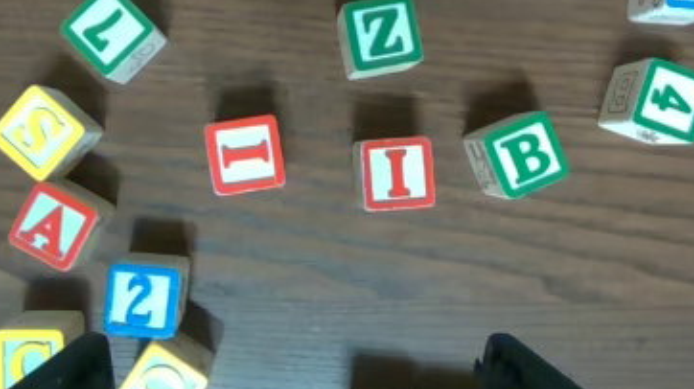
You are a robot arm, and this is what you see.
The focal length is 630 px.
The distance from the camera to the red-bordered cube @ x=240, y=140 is 26.2 cm.
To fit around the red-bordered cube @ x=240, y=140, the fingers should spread 3.0 cm.
